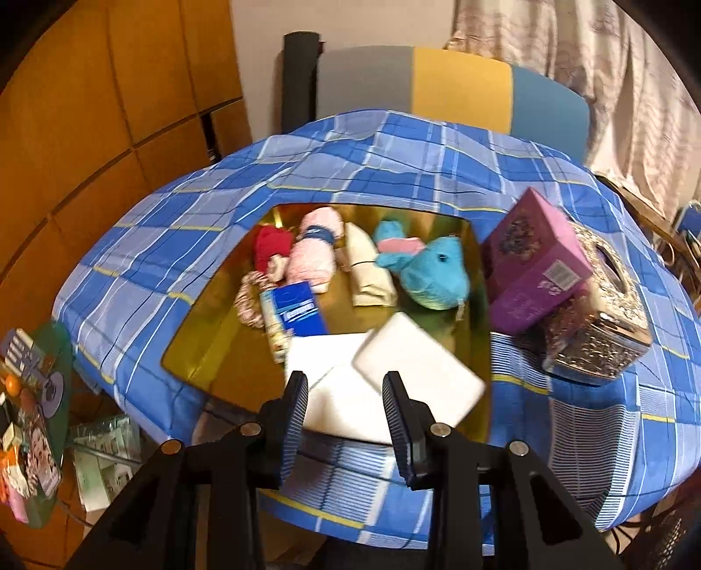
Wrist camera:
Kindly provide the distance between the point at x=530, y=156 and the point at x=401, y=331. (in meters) roughly 0.826 m
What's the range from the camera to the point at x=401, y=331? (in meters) roughly 0.214 m
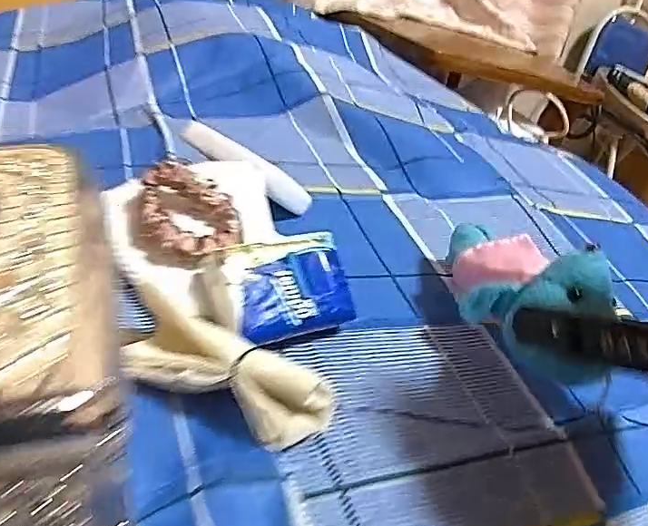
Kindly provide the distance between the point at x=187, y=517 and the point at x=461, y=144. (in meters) roughly 0.524 m
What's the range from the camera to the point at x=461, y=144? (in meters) roughly 0.612 m
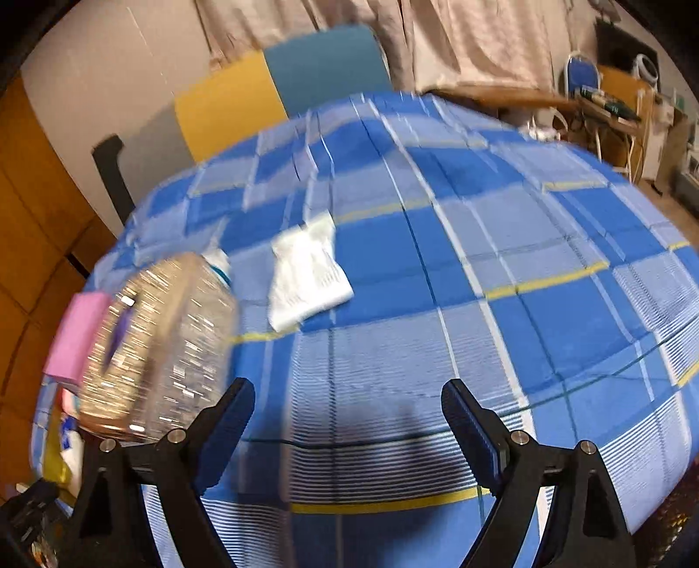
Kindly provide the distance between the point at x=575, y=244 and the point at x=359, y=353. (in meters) roughly 0.267 m
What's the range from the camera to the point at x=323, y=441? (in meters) roughly 0.179 m
